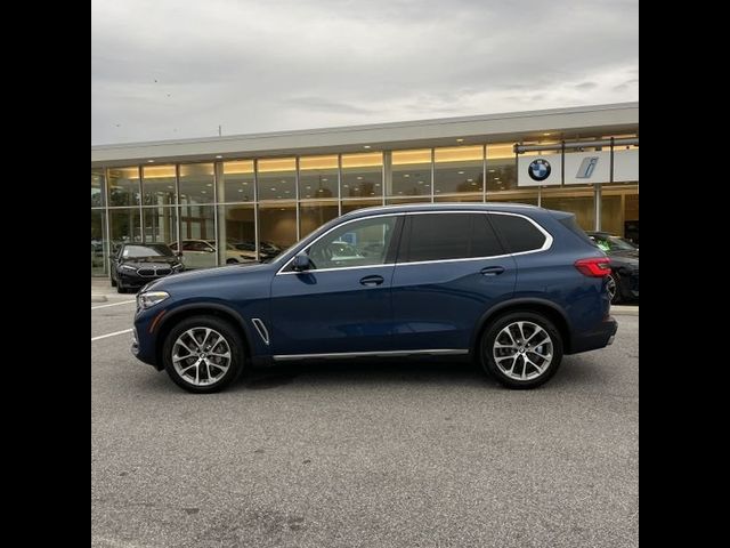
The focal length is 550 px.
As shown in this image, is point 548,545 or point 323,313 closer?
point 548,545

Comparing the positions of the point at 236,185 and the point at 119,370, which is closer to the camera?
the point at 119,370

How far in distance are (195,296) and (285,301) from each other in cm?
87

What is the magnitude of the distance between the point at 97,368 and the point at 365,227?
3.69 metres

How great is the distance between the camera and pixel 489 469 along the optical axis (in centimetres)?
346

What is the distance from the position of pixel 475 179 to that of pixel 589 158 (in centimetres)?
356

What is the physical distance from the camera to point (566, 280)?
5.14 m

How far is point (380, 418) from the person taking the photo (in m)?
4.45

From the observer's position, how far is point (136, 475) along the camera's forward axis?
11.5ft

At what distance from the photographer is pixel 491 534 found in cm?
272

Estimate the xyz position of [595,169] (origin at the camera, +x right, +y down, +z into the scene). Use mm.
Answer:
(7005, -3165, 16609)

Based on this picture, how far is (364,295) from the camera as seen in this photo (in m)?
5.14

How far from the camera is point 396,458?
3652 mm

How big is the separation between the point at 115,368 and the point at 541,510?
17.2 feet

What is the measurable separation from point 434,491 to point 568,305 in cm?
265

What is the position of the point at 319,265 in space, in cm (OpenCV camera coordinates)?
(-44, -8, 530)

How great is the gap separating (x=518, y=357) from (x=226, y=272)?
296 centimetres

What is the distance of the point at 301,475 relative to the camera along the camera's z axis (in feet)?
11.3

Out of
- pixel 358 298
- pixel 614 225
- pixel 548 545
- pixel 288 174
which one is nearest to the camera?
pixel 548 545

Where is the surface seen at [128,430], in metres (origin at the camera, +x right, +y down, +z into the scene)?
(-1.87, 1.24, 4.33)

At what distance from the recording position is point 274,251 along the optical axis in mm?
20859

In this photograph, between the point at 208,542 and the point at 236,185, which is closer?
the point at 208,542

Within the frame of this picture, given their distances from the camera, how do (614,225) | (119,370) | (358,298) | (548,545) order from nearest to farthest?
(548,545) < (358,298) < (119,370) < (614,225)
